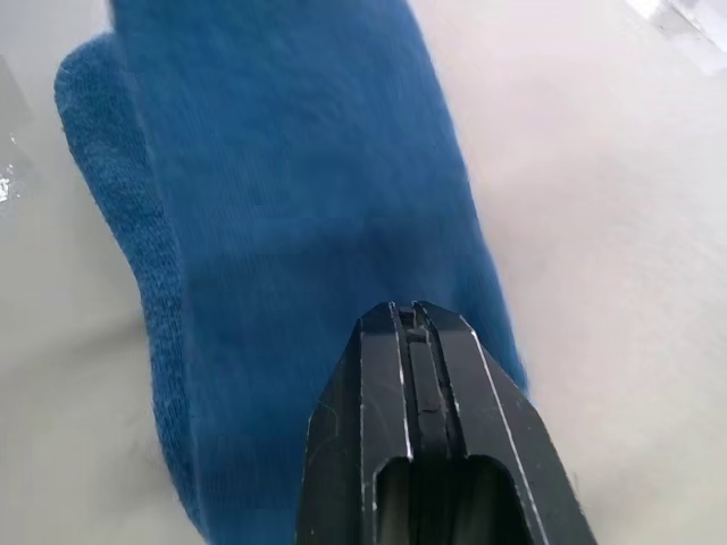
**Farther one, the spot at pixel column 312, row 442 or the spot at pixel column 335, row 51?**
spot at pixel column 335, row 51

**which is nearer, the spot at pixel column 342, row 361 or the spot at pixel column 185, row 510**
spot at pixel column 342, row 361

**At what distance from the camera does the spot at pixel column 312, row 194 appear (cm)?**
10

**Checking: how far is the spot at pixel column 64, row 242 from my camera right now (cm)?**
13

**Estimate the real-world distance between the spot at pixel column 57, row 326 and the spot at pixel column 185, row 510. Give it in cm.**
6

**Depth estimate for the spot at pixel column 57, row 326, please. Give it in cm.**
12

